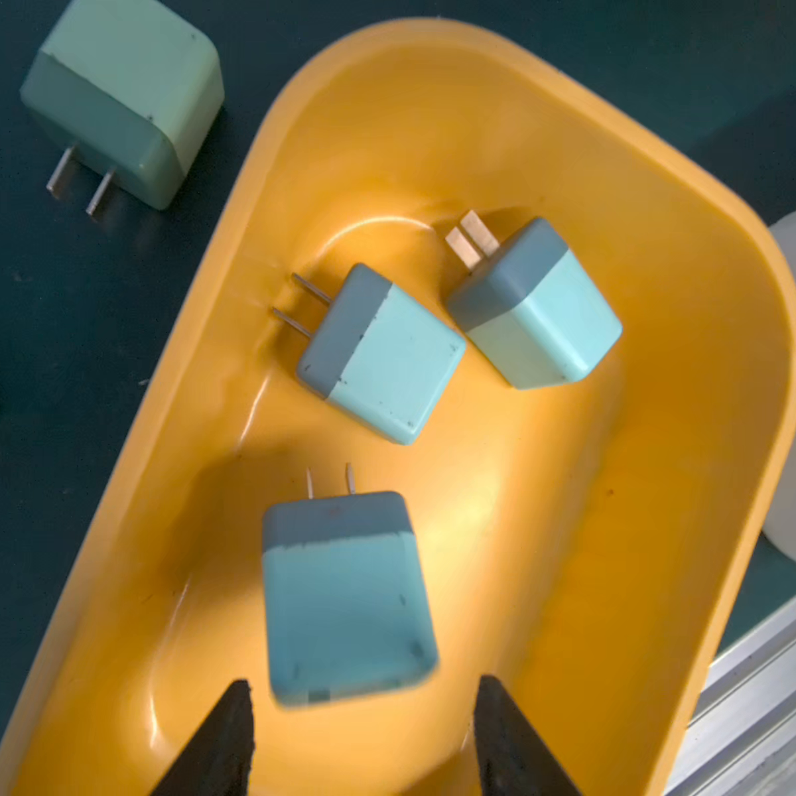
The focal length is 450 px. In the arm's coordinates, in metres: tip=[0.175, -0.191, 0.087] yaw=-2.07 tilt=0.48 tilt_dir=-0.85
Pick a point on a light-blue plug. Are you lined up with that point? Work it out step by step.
Light-blue plug: pixel (342, 592)
Where the gripper would land: (364, 670)
Offset right in the picture ~ -0.004 m
Offset up in the picture ~ 0.013 m
Picture right, in the arm's axes = (cos(yaw), sin(yaw)) = (cos(-2.07), sin(-2.07)) = (-0.479, -0.878)
Picture up, in the arm's axes = (-sin(yaw), cos(yaw)) = (0.878, -0.479)
Move = offset right * picture right + offset up * picture up = -0.004 * (-0.479, -0.878) + 0.013 * (0.878, -0.479) = (0.013, -0.003) m
New position = tip + move = (0.175, -0.191) + (0.013, -0.003) = (0.188, -0.194) m
Length of the move = sqrt(0.013**2 + (-0.003)**2) = 0.013 m
Lined up (within 0.02 m)? 0.013 < 0.02, so yes
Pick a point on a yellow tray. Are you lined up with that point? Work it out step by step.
Yellow tray: pixel (701, 345)
Where the gripper would land: (364, 670)
Offset right in the picture ~ 0.117 m
Offset up in the picture ~ 0.072 m
Picture right, in the arm's axes = (cos(yaw), sin(yaw)) = (cos(-2.07), sin(-2.07)) = (-0.479, -0.878)
Picture up, in the arm's axes = (-sin(yaw), cos(yaw)) = (0.878, -0.479)
Move = offset right * picture right + offset up * picture up = 0.117 * (-0.479, -0.878) + 0.072 * (0.878, -0.479) = (0.007, -0.137) m
New position = tip + move = (0.175, -0.191) + (0.007, -0.137) = (0.182, -0.328) m
Length of the move = sqrt(0.007**2 + (-0.137)**2) = 0.137 m
Lined up (within 0.02 m)? 0.137 >= 0.02, so no
